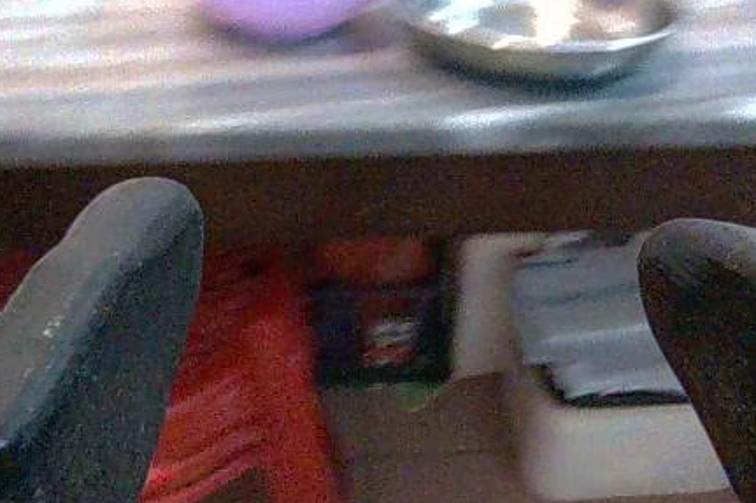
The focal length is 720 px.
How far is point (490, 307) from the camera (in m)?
1.01
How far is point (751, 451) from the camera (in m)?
0.08
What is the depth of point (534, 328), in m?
0.86
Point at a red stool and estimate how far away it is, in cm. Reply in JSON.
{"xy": [244, 412], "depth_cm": 57.1}
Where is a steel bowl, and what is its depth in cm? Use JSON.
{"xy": [520, 18], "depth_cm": 43.0}
